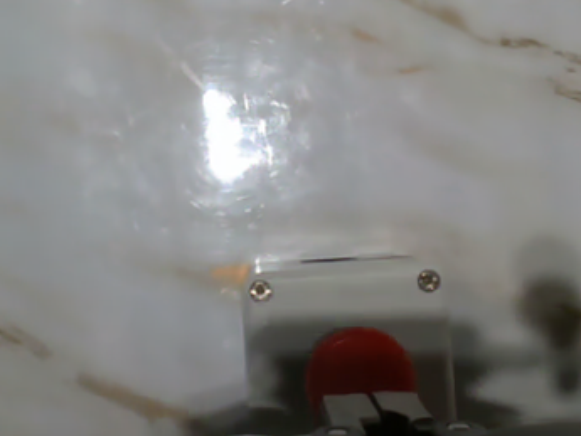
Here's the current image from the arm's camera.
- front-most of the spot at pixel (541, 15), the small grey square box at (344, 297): the small grey square box at (344, 297)
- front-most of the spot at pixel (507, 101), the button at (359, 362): the button at (359, 362)
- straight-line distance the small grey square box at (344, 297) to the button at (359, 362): 0.034 meters
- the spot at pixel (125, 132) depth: 0.330 meters
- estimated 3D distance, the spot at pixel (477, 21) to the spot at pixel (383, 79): 0.047 meters
